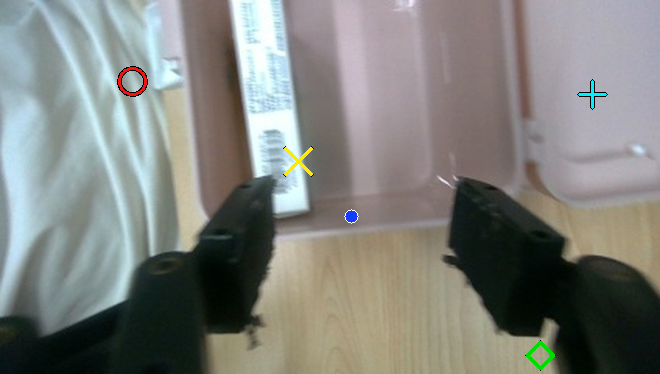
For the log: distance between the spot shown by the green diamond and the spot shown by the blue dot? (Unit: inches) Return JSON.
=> {"value_in": 8.4}
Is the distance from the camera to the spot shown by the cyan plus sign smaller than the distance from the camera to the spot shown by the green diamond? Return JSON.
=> {"value": true}
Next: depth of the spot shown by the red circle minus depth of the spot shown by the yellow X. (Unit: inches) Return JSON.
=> {"value_in": 3.2}
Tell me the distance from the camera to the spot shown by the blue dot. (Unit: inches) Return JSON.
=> {"value_in": 10.6}
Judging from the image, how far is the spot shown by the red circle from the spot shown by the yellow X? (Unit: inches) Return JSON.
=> {"value_in": 7.2}
